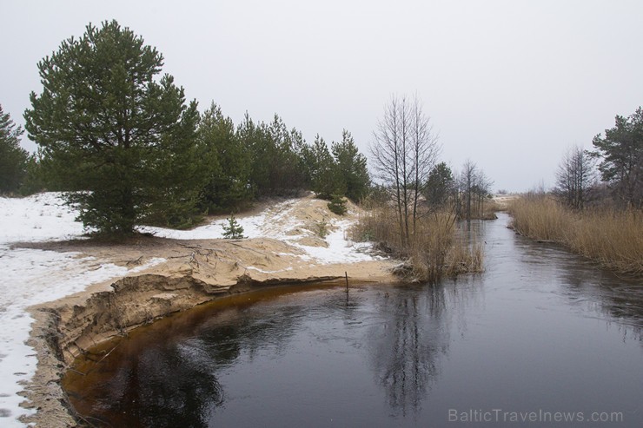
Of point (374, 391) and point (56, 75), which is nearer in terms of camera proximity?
point (374, 391)

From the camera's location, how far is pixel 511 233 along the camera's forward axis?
26609mm

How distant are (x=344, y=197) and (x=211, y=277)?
18.6m

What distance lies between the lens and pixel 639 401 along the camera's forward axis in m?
5.47

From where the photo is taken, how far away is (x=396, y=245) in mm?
16438

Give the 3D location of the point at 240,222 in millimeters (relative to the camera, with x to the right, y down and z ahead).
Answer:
(-4387, 469, 21984)

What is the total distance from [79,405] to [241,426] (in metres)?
2.24

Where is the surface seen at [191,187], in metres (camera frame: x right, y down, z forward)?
(-4.08, -0.85, 12.79)

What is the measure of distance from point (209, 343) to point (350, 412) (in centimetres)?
355

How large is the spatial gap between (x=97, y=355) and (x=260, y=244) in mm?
7114

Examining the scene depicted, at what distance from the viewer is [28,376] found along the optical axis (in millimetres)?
4711

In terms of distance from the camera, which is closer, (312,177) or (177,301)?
(177,301)

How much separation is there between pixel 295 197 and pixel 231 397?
23.3 meters

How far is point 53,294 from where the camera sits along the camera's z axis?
7.64m

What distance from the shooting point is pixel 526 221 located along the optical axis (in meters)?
24.6

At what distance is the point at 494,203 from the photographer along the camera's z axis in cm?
5569

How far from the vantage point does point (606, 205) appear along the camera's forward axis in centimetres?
1944

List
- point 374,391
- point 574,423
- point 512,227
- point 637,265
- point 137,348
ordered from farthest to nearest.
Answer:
point 512,227, point 637,265, point 137,348, point 374,391, point 574,423

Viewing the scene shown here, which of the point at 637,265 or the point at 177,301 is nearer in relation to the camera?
the point at 177,301

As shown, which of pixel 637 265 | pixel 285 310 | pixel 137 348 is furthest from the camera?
pixel 637 265

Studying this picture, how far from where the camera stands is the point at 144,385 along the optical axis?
6094 mm

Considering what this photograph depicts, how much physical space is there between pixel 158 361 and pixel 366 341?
375 centimetres

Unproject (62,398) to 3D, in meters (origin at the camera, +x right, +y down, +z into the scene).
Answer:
(-2.83, 2.02, 4.45)
